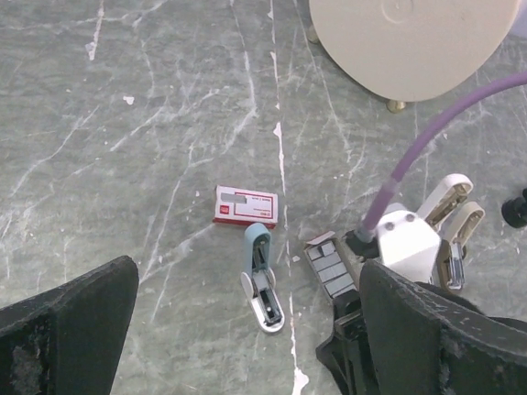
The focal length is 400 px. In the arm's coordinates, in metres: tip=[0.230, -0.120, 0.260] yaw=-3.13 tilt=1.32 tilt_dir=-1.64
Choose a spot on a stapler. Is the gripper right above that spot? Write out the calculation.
Stapler: pixel (257, 277)
Where the gripper would land: (173, 341)
Error right in the picture ~ 0.074 m
Error up in the picture ~ 0.063 m
Picture right, in the arm's axes = (cos(yaw), sin(yaw)) = (cos(-3.13), sin(-3.13)) = (-1.000, -0.012)
Picture up, in the arm's axes = (-sin(yaw), cos(yaw)) = (0.012, -1.000)
Move = error right * picture right + error up * picture up = 0.074 * (-1.000, -0.012) + 0.063 * (0.012, -1.000) = (-0.073, -0.064) m
Target = tip + move = (0.230, -0.120) + (-0.073, -0.064) = (0.157, -0.184) m
Distance to move = sqrt((-0.073)**2 + (-0.064)**2) = 0.097 m
Lined up (within 0.02 m)? 0.097 >= 0.02, so no
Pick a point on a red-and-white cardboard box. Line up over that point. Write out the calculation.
Red-and-white cardboard box: pixel (246, 207)
Where the gripper would land: (173, 341)
Error right in the picture ~ 0.061 m
Error up in the picture ~ 0.138 m
Picture right, in the arm's axes = (cos(yaw), sin(yaw)) = (cos(-3.13), sin(-3.13)) = (-1.000, -0.012)
Picture up, in the arm's axes = (-sin(yaw), cos(yaw)) = (0.012, -1.000)
Move = error right * picture right + error up * picture up = 0.061 * (-1.000, -0.012) + 0.138 * (0.012, -1.000) = (-0.059, -0.139) m
Target = tip + move = (0.230, -0.120) + (-0.059, -0.139) = (0.171, -0.259) m
Distance to move = sqrt((-0.059)**2 + (-0.139)**2) = 0.151 m
Lined up before moving (within 0.02 m)? 0.151 >= 0.02, so no
